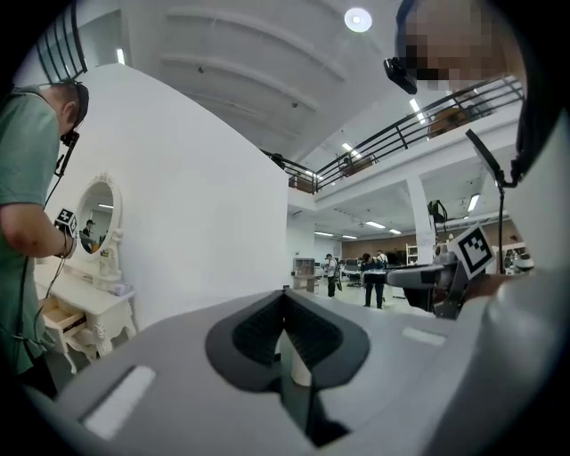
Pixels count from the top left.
distance camera the point at x=348, y=240
5.47 m.
distance camera the point at x=331, y=158
5.32 m.
distance camera the point at x=273, y=121
3.98 m.
distance camera the point at x=309, y=169
3.65 m.
distance camera the point at x=268, y=334
0.08 m.
distance camera the point at x=241, y=250
1.08 m.
